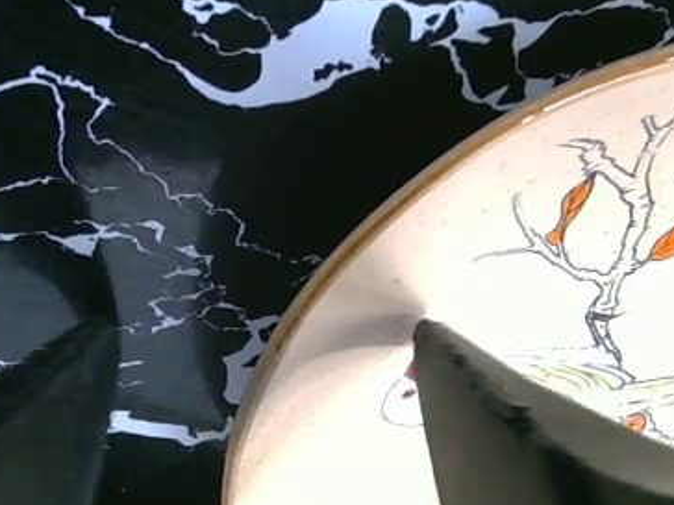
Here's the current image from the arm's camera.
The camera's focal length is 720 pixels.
| proximity winner point x=336, y=167 vs point x=141, y=383 | Point x=336, y=167 |
| proximity winner point x=443, y=0 vs point x=128, y=330 | Point x=443, y=0 |
| camera range to point x=352, y=313 | 13.5 centimeters |
| depth of point x=332, y=169 | 13.6 centimeters |
| depth of point x=319, y=176 | 13.7 centimeters |
